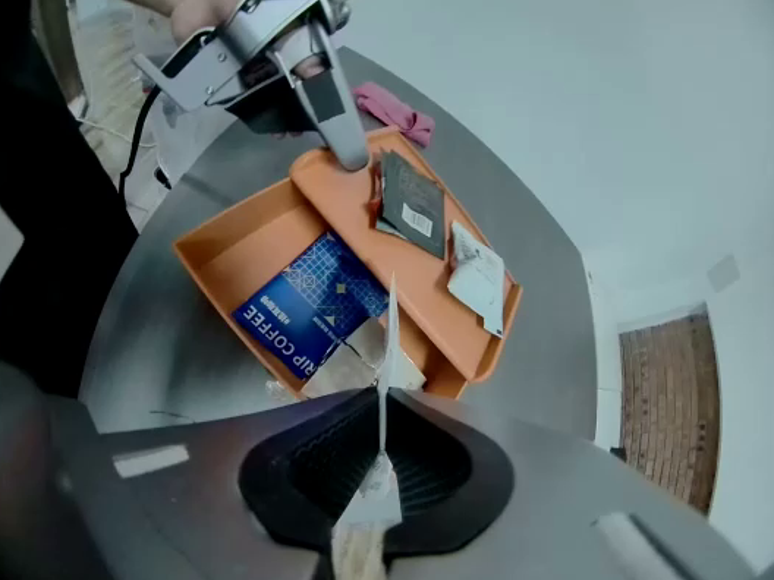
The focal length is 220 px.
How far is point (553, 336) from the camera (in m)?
0.438
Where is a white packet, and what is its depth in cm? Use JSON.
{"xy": [477, 270], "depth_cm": 18.8}
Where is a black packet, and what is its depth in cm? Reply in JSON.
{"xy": [411, 204], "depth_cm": 18.6}
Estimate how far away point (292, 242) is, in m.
0.199
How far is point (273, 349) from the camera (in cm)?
16.5
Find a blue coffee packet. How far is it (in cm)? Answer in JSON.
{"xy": [305, 303], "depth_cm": 18.4}
